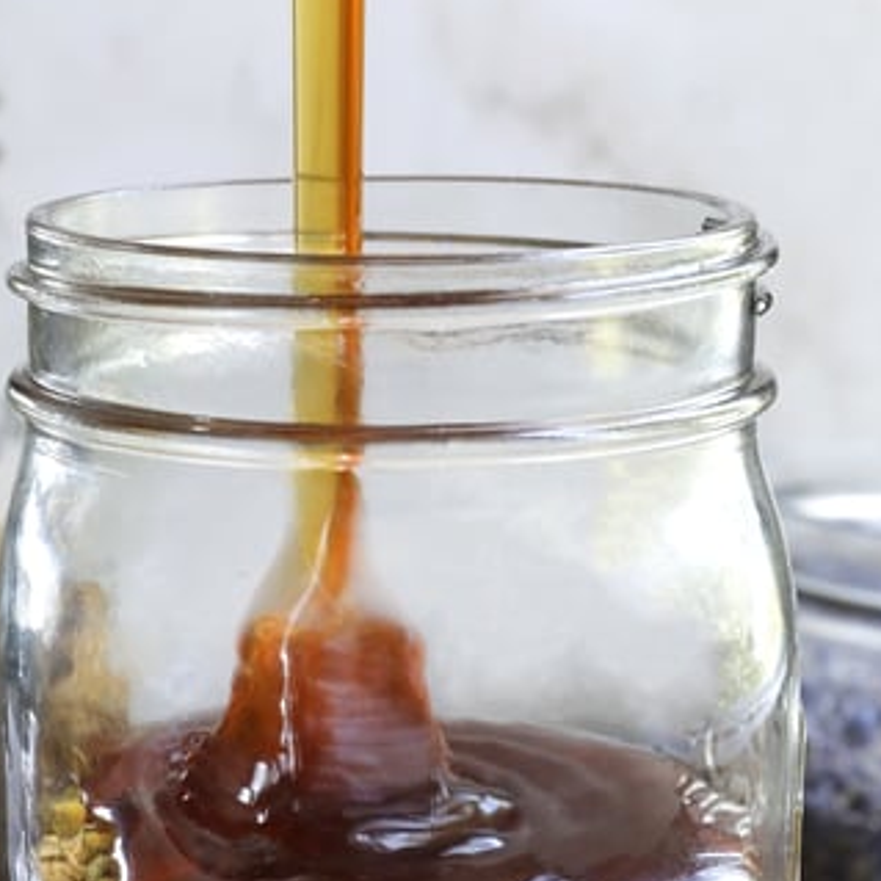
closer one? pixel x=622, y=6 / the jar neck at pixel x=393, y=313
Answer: jar neck at pixel x=393, y=313
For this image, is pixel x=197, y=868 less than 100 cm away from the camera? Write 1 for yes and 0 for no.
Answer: 1
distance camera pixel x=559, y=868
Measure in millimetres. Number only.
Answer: 458
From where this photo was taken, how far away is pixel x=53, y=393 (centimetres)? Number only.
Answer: 47.1
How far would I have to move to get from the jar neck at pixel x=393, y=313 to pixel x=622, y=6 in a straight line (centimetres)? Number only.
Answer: 32.2
